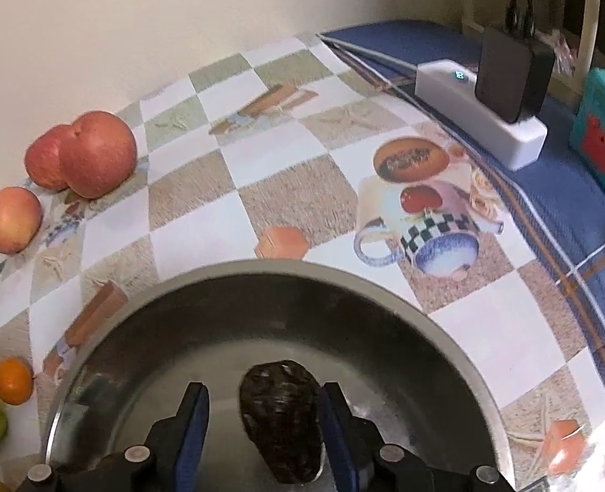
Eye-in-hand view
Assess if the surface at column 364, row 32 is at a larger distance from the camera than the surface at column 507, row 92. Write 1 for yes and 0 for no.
1
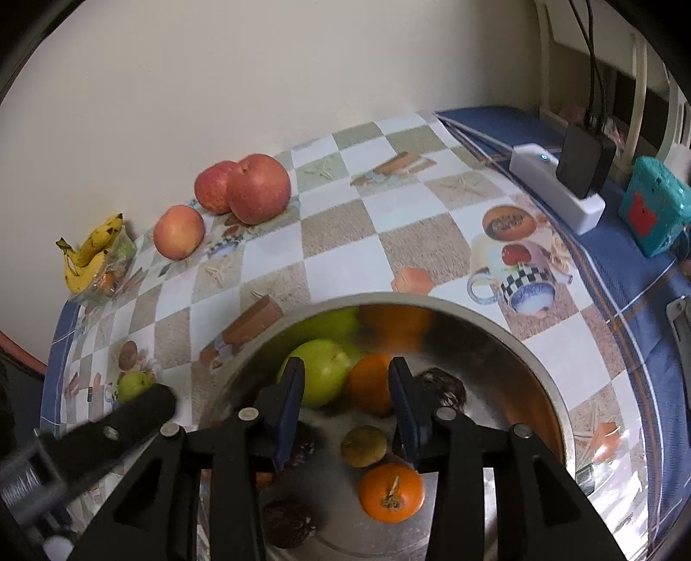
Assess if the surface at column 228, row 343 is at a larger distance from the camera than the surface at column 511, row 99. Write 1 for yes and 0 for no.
0
